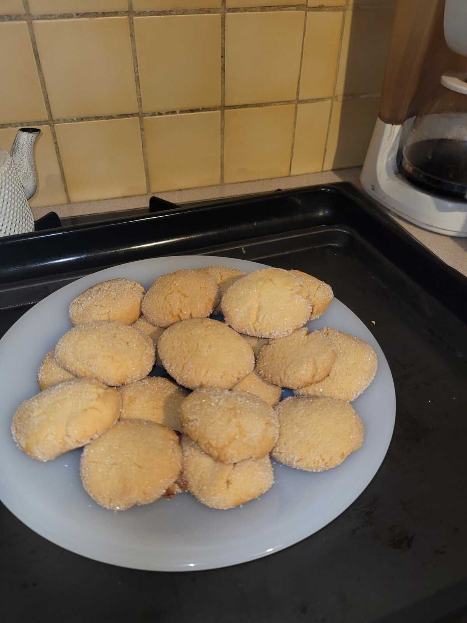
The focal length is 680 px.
Please report the distance between the lens and the square ceramic tile seen at x=88, y=66. Answer in centimeters. Format: JSON -> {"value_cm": 64.0}
How far from the stack of cookies seen at x=201, y=391 is the square ceramic tile seen at x=88, y=66? Answer in centimeters. Format: JSON -> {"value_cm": 36.2}
Tell me how far into the scene the stack of cookies sits, measured from the camera. Answer in centimeters. Format: JSON -> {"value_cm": 44.5}
